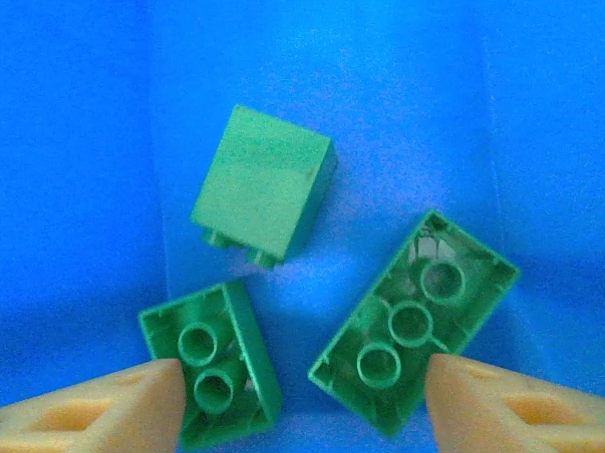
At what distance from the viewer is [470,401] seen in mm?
71

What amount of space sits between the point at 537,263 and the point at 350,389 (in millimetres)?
69

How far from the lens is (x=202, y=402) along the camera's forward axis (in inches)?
4.81

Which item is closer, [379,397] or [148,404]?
[148,404]

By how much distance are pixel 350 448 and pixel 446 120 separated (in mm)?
121

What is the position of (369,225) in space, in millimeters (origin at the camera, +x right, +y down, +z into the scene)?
(24, 0, 141)

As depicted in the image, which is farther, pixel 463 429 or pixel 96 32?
pixel 96 32

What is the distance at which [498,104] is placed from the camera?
131 millimetres

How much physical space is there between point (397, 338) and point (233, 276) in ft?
0.21

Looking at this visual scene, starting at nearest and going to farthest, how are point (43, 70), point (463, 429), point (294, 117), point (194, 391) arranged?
1. point (463, 429)
2. point (43, 70)
3. point (194, 391)
4. point (294, 117)

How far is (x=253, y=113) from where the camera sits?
0.384 ft

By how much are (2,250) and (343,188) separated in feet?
0.33

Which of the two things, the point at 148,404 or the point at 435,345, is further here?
the point at 435,345

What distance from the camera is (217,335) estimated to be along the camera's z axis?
0.12 meters

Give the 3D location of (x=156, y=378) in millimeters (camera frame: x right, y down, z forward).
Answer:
(-30, 31, 79)

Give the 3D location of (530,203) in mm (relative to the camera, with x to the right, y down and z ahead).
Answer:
(68, -7, 116)

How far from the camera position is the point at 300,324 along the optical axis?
0.14m

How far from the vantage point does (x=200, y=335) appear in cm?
13.2

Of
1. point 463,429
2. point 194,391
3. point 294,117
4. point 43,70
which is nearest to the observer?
point 463,429

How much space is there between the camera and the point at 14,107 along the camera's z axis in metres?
0.09

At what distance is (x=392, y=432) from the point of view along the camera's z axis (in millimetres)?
115

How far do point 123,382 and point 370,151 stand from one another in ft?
0.35

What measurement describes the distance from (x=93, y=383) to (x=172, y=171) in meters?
0.09
